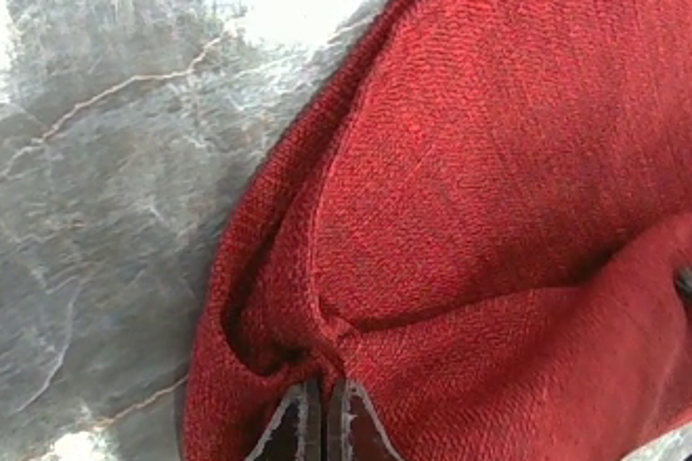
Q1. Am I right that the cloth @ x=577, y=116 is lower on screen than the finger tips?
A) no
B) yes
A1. A

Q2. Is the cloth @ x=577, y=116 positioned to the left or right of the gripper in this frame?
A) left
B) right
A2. B

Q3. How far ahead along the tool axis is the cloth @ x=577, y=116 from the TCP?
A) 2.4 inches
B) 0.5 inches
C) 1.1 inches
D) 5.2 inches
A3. A

